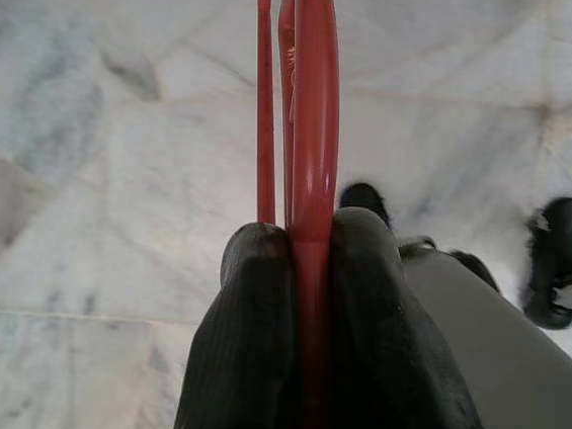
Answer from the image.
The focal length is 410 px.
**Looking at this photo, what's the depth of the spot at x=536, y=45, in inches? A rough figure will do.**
Somewhere near 23in.

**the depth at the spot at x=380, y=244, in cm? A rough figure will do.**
Approximately 8cm.

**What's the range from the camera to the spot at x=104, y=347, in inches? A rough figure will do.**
Its depth is about 29in.

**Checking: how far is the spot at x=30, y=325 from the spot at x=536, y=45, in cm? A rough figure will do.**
roughly 94cm

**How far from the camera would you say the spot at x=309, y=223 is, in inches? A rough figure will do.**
I'd estimate 3in.

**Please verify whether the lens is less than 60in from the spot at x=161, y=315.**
Yes

